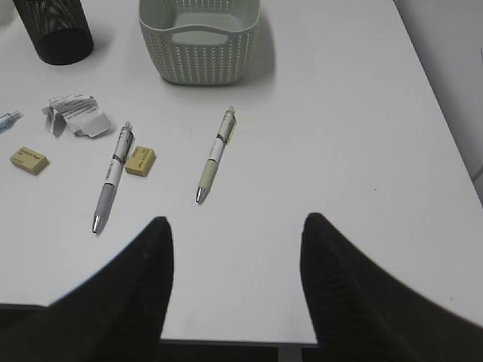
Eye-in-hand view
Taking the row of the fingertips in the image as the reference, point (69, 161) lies above it.
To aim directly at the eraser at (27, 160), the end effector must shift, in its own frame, down.
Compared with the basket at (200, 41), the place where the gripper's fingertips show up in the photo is lower.
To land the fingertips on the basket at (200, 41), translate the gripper 41 mm to the left, 25 mm up and 386 mm forward.
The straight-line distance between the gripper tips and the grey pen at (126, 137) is 339 mm.
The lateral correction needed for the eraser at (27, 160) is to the left.
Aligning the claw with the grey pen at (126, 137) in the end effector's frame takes 125 mm to the left and 72 mm down.
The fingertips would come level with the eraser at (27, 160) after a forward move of 273 mm.
